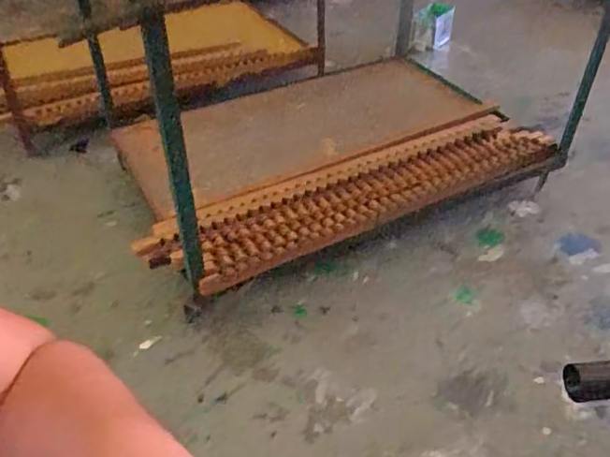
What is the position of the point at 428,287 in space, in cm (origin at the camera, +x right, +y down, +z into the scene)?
(25.6, 12.2, 117.2)

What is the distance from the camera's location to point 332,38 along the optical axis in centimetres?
193.7

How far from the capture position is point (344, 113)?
1571 mm

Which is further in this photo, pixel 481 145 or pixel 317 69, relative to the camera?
pixel 317 69

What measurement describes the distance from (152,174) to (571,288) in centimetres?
97.9

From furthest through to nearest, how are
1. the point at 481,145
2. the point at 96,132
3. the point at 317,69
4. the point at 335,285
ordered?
the point at 317,69, the point at 96,132, the point at 481,145, the point at 335,285

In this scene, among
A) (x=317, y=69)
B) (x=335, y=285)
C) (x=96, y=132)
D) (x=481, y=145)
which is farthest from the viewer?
(x=317, y=69)

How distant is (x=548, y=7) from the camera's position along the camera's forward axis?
1850mm

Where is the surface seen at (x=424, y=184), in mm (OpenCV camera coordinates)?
(257, -96, 1214)

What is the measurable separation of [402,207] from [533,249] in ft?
1.070

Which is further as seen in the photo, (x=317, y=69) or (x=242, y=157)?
(x=317, y=69)

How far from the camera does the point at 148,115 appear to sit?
1438 mm

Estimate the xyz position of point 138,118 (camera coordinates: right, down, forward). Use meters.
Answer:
(-0.425, -0.281, 1.442)

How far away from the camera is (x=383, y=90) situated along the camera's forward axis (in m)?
1.602

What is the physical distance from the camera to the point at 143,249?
1061 millimetres

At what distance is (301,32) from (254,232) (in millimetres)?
1057

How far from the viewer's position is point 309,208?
1.162 metres

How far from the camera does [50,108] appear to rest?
148.6 cm

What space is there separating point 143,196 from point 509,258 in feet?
2.827

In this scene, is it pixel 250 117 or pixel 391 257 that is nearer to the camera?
pixel 391 257

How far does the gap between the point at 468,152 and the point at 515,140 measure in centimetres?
12.6

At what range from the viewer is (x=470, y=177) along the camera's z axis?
4.062 feet

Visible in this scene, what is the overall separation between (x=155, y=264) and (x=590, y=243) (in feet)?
3.033
